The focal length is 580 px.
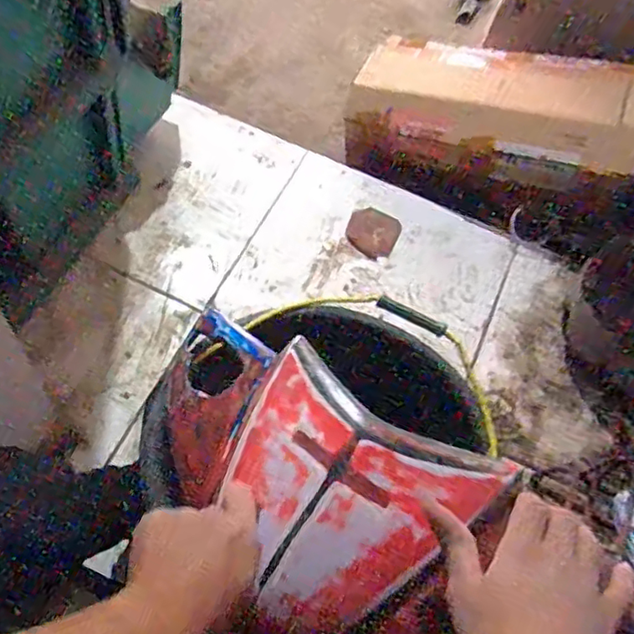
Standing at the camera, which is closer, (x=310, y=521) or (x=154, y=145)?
(x=310, y=521)

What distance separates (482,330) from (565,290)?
15.5cm

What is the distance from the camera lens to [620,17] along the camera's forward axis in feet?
3.473

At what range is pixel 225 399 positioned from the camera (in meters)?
0.489

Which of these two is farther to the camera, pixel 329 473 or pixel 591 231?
pixel 591 231

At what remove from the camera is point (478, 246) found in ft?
3.417

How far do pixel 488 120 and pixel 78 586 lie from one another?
3.223ft

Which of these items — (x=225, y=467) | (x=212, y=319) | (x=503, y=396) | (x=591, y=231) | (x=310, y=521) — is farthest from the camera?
(x=591, y=231)

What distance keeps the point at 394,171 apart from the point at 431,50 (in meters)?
0.223

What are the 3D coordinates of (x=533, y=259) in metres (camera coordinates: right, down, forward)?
(0.346, -0.086, 1.037)

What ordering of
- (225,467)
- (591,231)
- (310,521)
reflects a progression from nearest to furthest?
(310,521)
(225,467)
(591,231)

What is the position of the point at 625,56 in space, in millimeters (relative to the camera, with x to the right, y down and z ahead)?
(472, -398, 1058)

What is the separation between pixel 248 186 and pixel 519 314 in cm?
49.2

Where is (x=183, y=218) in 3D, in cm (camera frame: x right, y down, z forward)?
(-22.3, -16.0, 97.4)

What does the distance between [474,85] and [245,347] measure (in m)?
0.819

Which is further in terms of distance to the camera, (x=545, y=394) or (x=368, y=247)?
(x=368, y=247)

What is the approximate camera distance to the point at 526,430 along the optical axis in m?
0.875

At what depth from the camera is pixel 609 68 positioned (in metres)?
1.065

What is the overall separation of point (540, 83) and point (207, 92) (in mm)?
640

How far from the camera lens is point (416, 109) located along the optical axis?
1.108 metres

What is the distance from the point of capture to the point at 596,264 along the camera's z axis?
3.237 feet

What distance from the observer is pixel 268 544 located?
1.327ft

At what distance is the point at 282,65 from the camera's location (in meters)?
1.401
